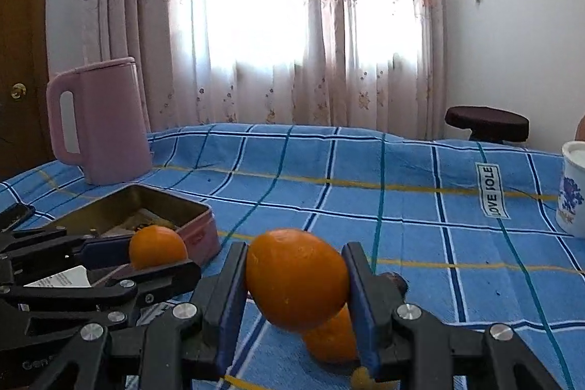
Question: Would the pink jug be on the left or right hand side of a person looking over the camera's shoulder?
(A) left (B) right
Answer: (A)

Question: In Hebrew reading order, which of the orange at column 296, row 276 or the pink jug would be read first?
(A) the orange (B) the pink jug
Answer: (A)

Question: Which is safer from a crop that removes the top part of the photo, the pink jug or the orange at column 296, row 276?
(A) the orange (B) the pink jug
Answer: (A)

Question: If the camera's view of one object were obstructed by the other after lining them up, which would be getting obstructed, the pink jug or the orange at column 296, row 276?
(A) the orange (B) the pink jug
Answer: (B)

